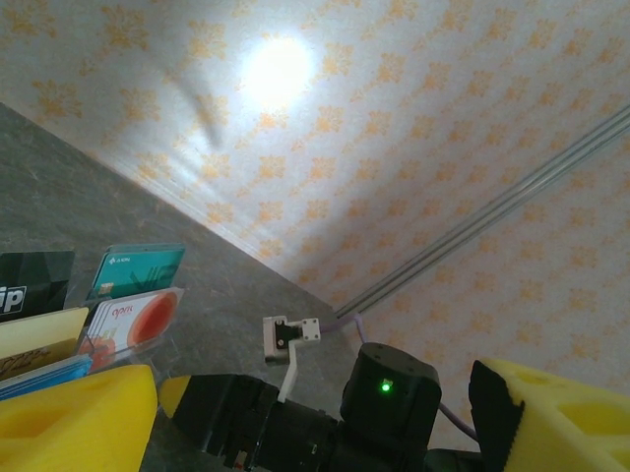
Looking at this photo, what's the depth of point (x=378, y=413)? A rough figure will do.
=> ~29 centimetres.
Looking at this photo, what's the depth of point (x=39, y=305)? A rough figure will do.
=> ~23 centimetres.
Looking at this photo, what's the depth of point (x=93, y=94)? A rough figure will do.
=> ~49 centimetres.
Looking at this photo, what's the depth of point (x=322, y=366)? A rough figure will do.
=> ~72 centimetres.
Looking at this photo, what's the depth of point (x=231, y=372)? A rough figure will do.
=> ~48 centimetres.
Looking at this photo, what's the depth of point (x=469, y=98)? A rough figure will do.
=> ~70 centimetres.
